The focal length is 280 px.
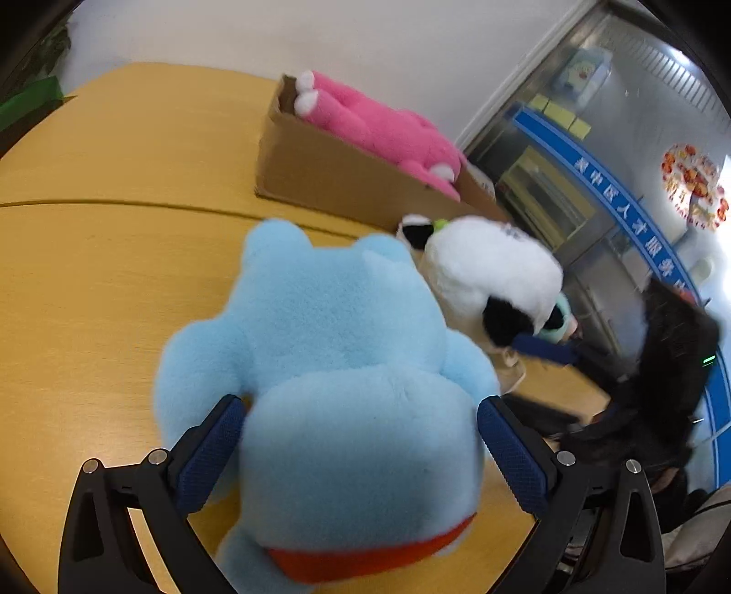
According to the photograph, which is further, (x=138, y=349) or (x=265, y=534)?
(x=138, y=349)

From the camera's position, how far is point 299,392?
0.096 metres

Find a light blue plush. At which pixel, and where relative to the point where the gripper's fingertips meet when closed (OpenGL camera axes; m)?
(338, 365), offset (-0.008, 0.015, 0.024)

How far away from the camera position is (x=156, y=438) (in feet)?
0.369

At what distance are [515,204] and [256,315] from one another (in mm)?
1151

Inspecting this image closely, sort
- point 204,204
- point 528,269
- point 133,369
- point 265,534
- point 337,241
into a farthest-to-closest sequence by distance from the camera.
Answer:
point 337,241
point 204,204
point 528,269
point 133,369
point 265,534

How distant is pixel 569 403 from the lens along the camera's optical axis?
38.6cm

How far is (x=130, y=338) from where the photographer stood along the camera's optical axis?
0.132m

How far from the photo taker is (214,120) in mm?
315

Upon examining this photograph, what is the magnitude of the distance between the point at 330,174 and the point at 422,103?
0.929m

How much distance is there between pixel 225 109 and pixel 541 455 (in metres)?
0.578

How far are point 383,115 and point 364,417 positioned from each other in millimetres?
458

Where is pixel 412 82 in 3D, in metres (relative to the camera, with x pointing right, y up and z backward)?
(0.189, 0.850, -0.756)

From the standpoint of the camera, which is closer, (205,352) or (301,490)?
(301,490)

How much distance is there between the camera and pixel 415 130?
413mm

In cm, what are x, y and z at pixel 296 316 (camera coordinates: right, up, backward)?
(-2.6, -0.1, -10.9)

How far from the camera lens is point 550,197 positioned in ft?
2.646

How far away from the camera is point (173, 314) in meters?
0.158
